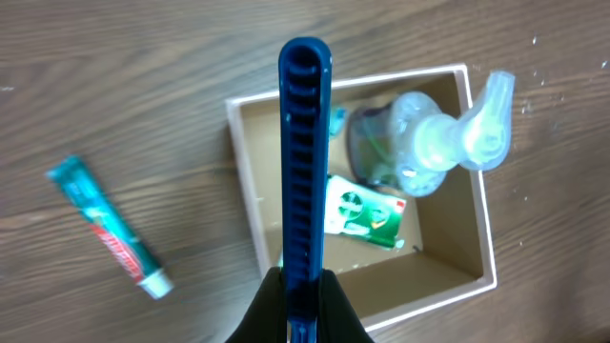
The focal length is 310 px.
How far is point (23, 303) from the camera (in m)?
0.272
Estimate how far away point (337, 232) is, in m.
0.306
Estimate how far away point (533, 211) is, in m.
0.392
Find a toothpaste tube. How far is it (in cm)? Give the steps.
Pixel: (71, 175)
Edges: (61, 164), (167, 292)
Size in pixels = sqrt((167 - 61)^2 + (292 - 164)^2) = 166 px
Real size: about 15.0 cm
Distance = focal length * real size / size in pixels = 310 * 15.0 / 166 = 28.0 cm
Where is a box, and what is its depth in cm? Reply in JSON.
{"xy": [403, 281], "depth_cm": 30.1}
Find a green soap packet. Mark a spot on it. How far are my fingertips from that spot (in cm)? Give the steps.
Where the fingertips would meet: at (303, 282), depth: about 9.5 cm
Green soap packet: at (365, 211), depth: about 30.9 cm
Ahead = object depth - fingertip depth = 30.9 - 9.5 = 21.4 cm
Right of the fingertips: about 6.0 cm
Down from the fingertips: about 0.5 cm
Total distance = sqrt(ahead^2 + right^2 + down^2) = sqrt(21.4^2 + 6.0^2 + 0.5^2) = 22.2 cm
